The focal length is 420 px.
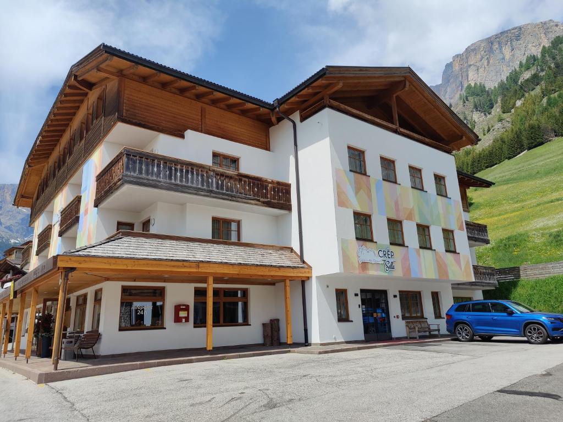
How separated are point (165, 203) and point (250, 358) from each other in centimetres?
688

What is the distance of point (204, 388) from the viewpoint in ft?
25.2

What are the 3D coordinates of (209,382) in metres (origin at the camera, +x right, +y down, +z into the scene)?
(-1.41, 3.38, 8.31)

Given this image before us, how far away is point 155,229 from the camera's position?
1580 centimetres

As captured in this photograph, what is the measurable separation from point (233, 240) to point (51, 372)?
8911 millimetres

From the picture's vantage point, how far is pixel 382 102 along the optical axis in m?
21.0

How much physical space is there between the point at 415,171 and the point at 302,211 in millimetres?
6782

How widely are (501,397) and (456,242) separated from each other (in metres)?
16.1

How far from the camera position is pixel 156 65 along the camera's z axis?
15.6m

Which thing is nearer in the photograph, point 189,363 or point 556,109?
point 189,363

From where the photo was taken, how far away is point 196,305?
15.9 meters

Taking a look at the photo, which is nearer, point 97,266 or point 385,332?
point 97,266

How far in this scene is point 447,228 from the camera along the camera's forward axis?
21000mm

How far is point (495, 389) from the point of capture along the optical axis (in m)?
6.74

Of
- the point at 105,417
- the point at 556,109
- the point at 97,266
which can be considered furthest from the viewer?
the point at 556,109

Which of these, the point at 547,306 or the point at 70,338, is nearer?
the point at 70,338

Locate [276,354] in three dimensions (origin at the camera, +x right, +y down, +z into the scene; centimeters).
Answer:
(-15, 464, 1366)

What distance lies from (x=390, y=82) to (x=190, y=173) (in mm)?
10773

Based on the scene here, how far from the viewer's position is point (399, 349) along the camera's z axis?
14039mm

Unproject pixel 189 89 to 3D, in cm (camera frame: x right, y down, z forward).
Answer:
(-373, -496, 1717)

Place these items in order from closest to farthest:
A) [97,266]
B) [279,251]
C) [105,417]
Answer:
[105,417], [97,266], [279,251]

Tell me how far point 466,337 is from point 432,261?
4.07m

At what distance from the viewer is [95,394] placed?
7.54 meters
